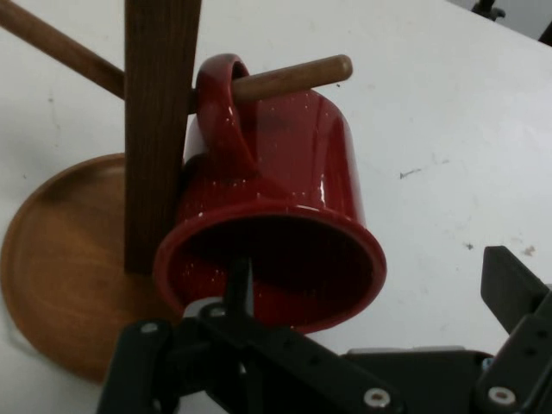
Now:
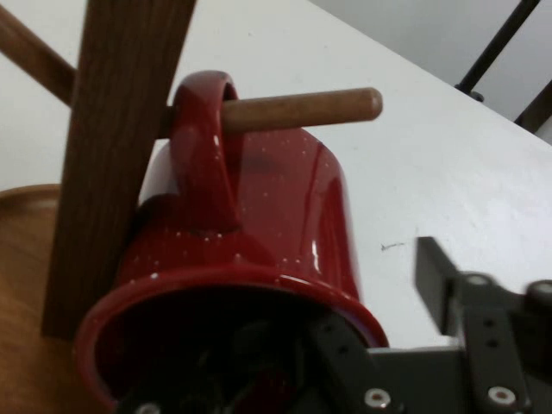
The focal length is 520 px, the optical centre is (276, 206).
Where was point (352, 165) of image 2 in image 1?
[370, 104]
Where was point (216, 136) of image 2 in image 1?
[230, 108]
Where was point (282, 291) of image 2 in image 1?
[293, 216]
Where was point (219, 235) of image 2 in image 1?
[244, 181]
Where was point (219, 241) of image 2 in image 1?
[244, 185]
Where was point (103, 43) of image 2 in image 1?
[141, 53]
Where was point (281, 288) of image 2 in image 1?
[291, 214]
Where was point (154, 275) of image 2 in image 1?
[201, 214]
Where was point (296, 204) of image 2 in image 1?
[300, 150]
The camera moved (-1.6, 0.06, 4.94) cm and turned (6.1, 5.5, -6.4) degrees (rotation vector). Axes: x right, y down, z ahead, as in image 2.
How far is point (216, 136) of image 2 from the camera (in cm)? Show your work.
Same point in image 1: (230, 108)
Lens distortion: small
Corrected for the turn = (230, 108) rotated by (-6.1, -5.5, 6.4) degrees = (188, 156)
Parallax in x = 188 - 216 = -28 px
Pixels from centre = 188 - 276 = -88 px
Depth = (focal length * move right - pixels from centre * move ahead) / parallax = (520 * (-1.6) - (-88) * 4.94) / (-28) = (-832 - (-434.72)) / (-28) = -397.28 / (-28) = 14.2 cm
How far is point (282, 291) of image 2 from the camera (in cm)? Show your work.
Same point in image 1: (293, 216)
Lens distortion: small
Corrected for the turn = (293, 216) rotated by (-6.1, -5.5, 6.4) degrees = (239, 271)
Parallax in x = 239 - 282 = -43 px
Pixels from centre = 239 - 276 = -37 px
Depth = (focal length * move right - pixels from centre * move ahead) / parallax = (520 * (-1.6) - (-37) * 4.94) / (-43) = (-832 - (-182.78)) / (-43) = -649.22 / (-43) = 15.1 cm
